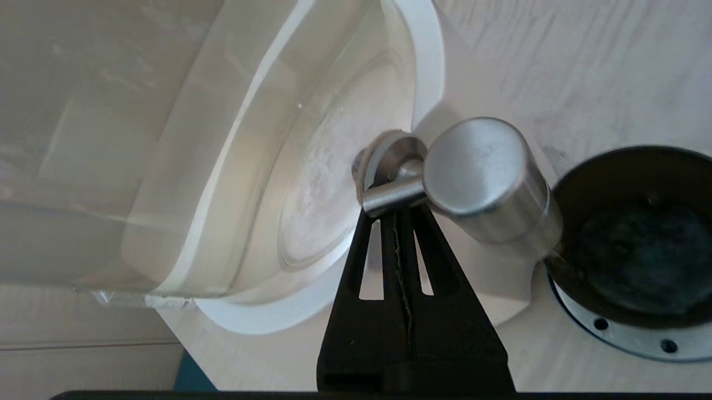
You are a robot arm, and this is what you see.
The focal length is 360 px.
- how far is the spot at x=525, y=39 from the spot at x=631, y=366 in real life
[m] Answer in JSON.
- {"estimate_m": 0.318}
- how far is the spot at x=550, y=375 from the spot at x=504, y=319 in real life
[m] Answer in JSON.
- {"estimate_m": 0.053}
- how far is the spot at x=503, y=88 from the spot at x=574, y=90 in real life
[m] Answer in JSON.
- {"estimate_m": 0.070}
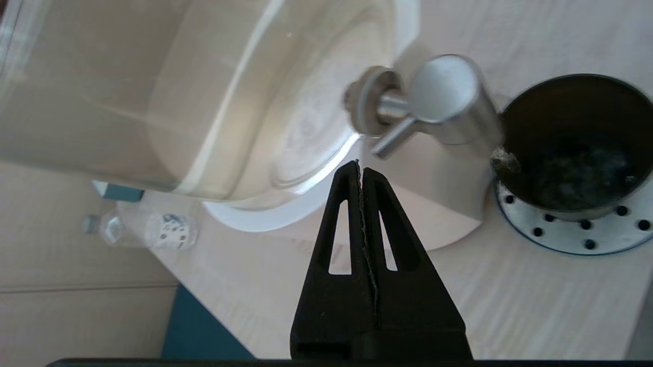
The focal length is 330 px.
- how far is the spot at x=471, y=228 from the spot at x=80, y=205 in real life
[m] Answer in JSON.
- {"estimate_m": 1.116}
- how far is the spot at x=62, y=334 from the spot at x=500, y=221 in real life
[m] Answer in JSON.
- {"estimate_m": 1.289}
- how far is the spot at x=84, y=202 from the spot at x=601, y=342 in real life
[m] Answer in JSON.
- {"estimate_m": 1.214}
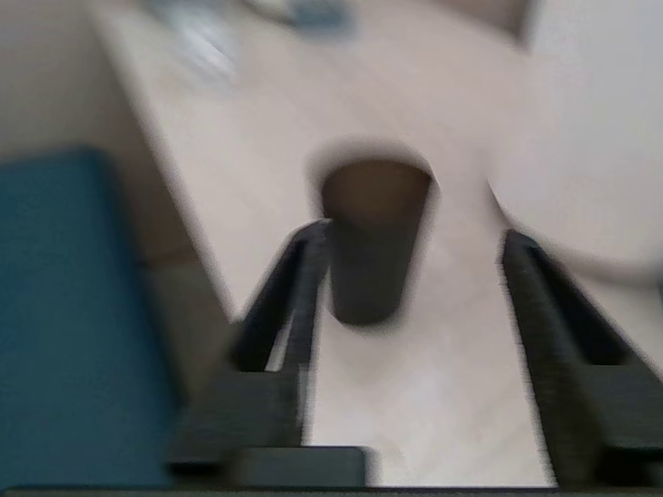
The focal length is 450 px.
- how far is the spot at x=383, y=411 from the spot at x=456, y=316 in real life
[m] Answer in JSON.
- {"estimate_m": 0.097}
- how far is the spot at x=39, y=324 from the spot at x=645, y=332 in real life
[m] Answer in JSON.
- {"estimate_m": 0.825}
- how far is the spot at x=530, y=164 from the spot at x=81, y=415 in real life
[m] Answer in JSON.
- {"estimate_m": 0.631}
